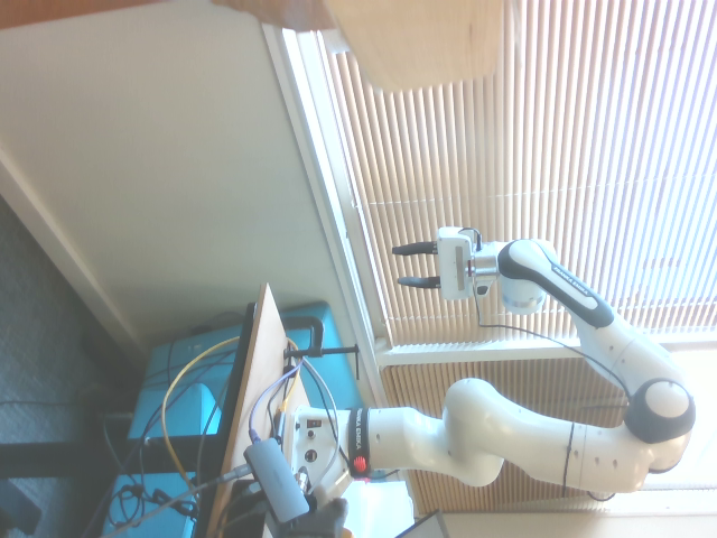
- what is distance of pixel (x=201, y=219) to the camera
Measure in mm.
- ~1702 millimetres
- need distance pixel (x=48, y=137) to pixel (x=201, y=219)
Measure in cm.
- ~38.4 centimetres
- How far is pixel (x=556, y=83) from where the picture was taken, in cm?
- ~140.2 centimetres
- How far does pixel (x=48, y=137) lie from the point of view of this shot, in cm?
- ~155.1 centimetres
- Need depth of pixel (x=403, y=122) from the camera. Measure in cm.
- ~150.8 centimetres
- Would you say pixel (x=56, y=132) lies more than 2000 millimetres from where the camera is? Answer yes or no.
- no
